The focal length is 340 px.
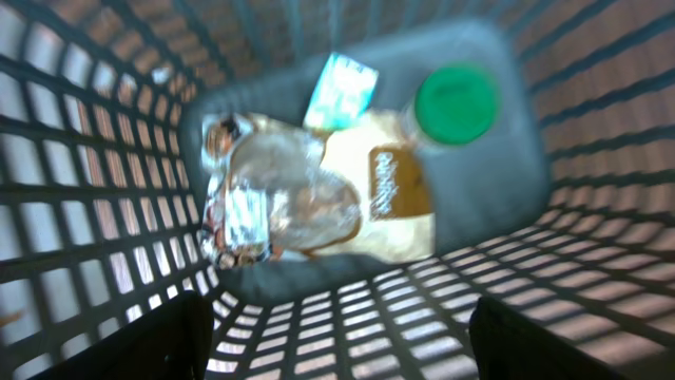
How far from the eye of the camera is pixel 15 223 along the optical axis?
0.160m

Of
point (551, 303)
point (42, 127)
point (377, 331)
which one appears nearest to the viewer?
point (42, 127)

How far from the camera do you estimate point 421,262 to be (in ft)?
1.124

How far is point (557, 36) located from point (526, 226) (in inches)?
7.13

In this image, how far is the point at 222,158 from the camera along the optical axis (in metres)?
0.321

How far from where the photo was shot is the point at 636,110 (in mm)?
257

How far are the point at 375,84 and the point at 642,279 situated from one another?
10.61 inches

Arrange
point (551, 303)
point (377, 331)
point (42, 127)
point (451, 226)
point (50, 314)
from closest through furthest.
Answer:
point (50, 314), point (42, 127), point (551, 303), point (377, 331), point (451, 226)

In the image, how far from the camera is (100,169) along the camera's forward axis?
224 millimetres

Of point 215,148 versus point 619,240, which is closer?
point 619,240

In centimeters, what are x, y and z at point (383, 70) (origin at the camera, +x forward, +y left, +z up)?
(36.2, -4.7, 12.8)

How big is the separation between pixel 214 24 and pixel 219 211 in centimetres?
15.8

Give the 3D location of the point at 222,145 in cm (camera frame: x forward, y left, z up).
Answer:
(32.3, 11.0, 4.3)

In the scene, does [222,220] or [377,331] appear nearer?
[377,331]

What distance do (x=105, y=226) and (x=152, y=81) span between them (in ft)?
0.432

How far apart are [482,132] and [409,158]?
79 millimetres

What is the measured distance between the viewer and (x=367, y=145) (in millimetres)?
322

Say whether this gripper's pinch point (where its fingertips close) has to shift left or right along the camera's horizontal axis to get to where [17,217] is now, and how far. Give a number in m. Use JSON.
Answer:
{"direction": "left", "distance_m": 0.152}

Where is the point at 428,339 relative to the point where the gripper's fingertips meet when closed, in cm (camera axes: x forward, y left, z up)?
(11.7, -5.7, -5.8)

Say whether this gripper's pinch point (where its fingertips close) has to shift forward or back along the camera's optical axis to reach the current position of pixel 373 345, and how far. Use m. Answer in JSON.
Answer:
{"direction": "forward", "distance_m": 0.127}

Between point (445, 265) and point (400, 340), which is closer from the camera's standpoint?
point (400, 340)

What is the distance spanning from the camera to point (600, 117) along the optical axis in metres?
0.286

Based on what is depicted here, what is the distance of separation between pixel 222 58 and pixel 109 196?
15.2 cm

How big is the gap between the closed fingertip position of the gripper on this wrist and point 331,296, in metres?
0.241

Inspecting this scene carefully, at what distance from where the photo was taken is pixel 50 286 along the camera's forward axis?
0.166 meters

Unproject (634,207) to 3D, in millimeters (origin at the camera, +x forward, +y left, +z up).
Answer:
(267, -233, -13)

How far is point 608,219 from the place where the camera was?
283 mm
